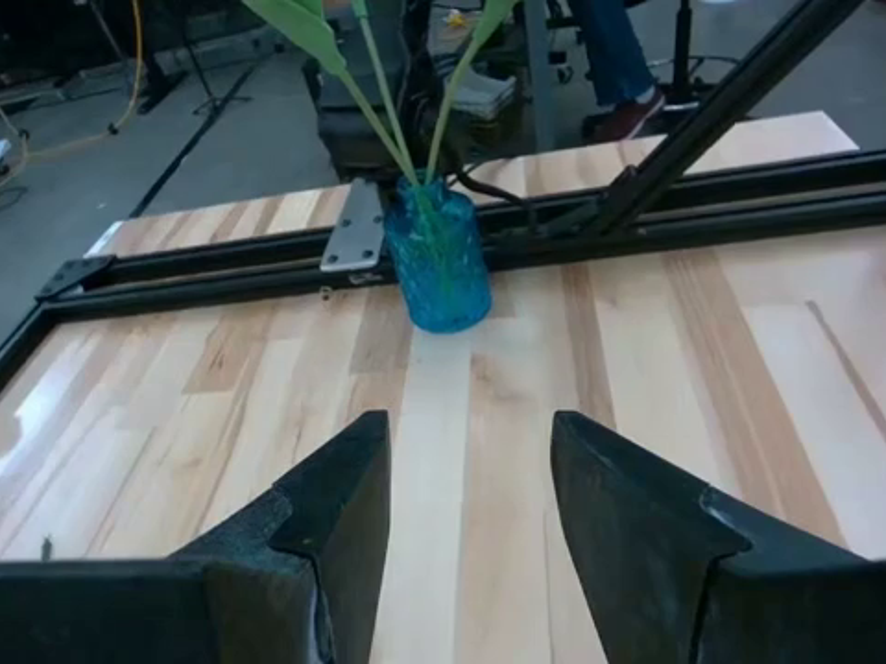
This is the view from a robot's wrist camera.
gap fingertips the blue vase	301 mm
